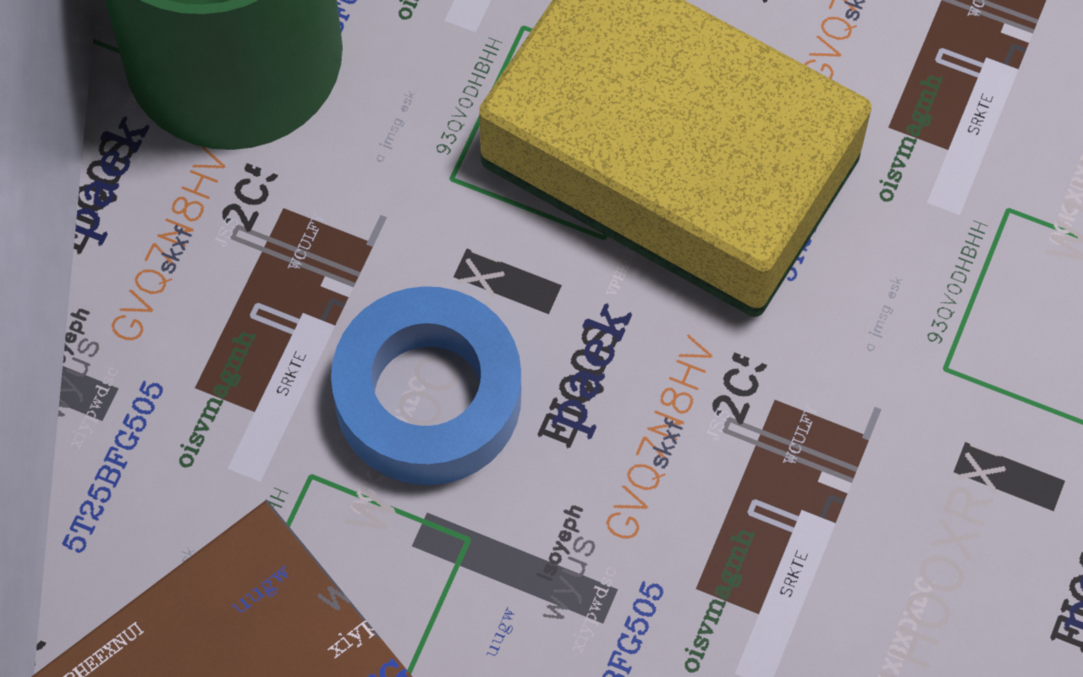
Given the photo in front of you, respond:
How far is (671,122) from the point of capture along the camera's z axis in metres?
0.888

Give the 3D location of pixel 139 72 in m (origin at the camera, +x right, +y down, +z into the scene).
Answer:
(-0.120, -0.079, 0.900)

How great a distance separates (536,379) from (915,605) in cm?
13.0

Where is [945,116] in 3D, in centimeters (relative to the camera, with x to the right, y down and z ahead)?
(12.5, -6.9, 93.2)

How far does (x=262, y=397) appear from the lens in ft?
2.945

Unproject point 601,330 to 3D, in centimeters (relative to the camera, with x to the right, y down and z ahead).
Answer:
(1.8, -0.2, 90.6)

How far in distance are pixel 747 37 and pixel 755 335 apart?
3.50 inches

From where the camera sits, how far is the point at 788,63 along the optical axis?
2.939 feet

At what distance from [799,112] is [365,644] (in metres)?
0.285

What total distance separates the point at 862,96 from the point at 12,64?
25.2 cm

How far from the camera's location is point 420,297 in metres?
0.889

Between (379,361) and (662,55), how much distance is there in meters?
0.124

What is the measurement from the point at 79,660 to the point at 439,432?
0.737 feet

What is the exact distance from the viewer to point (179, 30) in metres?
0.855

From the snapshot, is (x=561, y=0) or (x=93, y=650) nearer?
(x=93, y=650)

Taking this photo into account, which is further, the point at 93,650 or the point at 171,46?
the point at 171,46

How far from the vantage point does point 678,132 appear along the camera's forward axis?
2.911ft

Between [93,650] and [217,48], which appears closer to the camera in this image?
[93,650]

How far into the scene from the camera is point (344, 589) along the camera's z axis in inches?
34.49

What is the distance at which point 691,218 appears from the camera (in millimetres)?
877

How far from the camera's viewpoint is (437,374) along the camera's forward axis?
2.954ft
